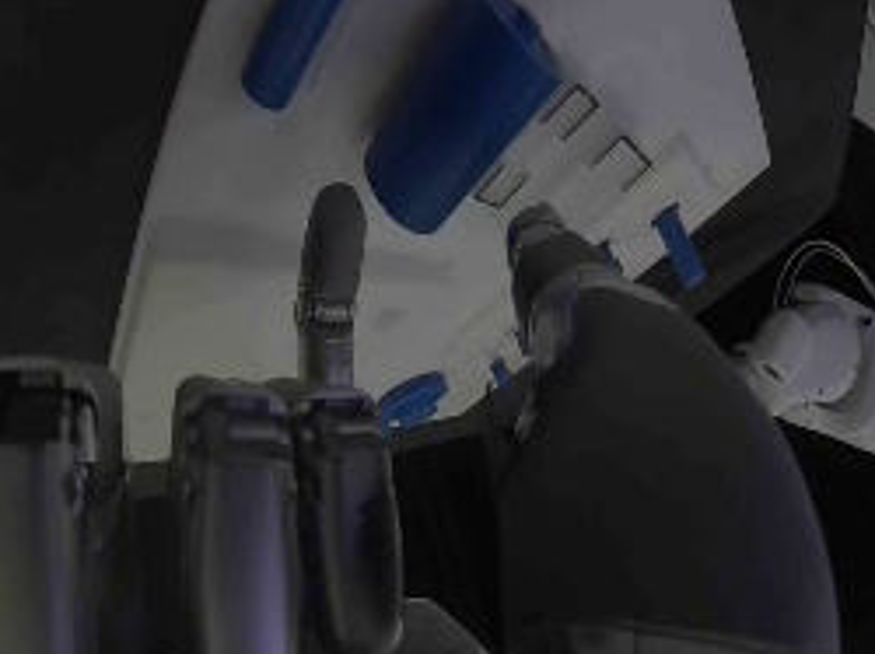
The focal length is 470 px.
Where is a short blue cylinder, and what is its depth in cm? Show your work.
Pixel: (488, 68)
Edge pixels: (379, 198), (530, 14)
Apparent size = √((530 - 379)² + (198 - 14)²) = 238 px
Real size ≈ 6.1 cm
Depth = focal length × real size / apparent size = 470 × 6.1 / 238 = 12.0 cm
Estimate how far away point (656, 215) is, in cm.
27.5
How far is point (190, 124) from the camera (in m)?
0.118
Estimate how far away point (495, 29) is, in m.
0.106
